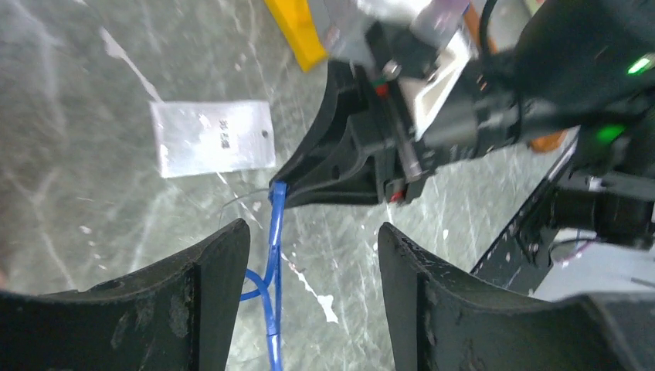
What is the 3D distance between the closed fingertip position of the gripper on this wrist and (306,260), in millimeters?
187

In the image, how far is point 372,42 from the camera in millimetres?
108

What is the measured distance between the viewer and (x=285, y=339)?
12.66 inches

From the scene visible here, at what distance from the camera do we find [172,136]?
265mm

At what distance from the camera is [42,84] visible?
0.743 feet

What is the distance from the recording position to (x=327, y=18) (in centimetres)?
11.3

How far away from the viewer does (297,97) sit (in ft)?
1.034

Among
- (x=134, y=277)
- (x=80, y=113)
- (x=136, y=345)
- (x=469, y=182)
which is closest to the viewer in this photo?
(x=136, y=345)

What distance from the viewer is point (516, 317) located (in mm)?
43

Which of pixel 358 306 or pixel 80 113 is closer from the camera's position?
pixel 80 113

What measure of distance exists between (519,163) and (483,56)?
0.357 metres

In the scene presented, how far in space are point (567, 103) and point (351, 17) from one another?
4.53 inches

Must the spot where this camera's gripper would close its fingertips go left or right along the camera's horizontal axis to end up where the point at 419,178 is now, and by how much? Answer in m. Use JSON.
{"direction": "right", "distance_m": 0.050}

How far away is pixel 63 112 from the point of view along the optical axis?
0.233 meters

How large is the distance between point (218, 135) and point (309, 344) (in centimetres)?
22.1

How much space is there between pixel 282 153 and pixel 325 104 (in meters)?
0.125

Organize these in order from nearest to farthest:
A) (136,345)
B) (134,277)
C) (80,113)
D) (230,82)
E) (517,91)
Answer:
(136,345) → (134,277) → (517,91) → (80,113) → (230,82)

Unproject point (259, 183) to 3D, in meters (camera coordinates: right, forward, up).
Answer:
(-0.061, 0.302, 0.004)

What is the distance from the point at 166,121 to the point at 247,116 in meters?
0.065

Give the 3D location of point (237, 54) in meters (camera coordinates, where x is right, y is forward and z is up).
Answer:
(-0.077, 0.287, 0.115)

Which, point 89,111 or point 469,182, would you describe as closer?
point 89,111

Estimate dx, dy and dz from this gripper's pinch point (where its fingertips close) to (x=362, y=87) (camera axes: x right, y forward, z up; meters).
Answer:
(0.024, 0.015, 0.067)

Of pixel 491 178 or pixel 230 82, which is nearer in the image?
pixel 230 82

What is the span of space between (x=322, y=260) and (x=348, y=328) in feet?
0.276

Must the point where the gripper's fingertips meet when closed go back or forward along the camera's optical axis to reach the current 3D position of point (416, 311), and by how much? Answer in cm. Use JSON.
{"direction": "back", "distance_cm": 6.4}

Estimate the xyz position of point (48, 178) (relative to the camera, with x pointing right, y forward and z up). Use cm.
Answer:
(-19.5, 23.0, 0.7)

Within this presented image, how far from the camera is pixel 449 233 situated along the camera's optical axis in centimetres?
42.0
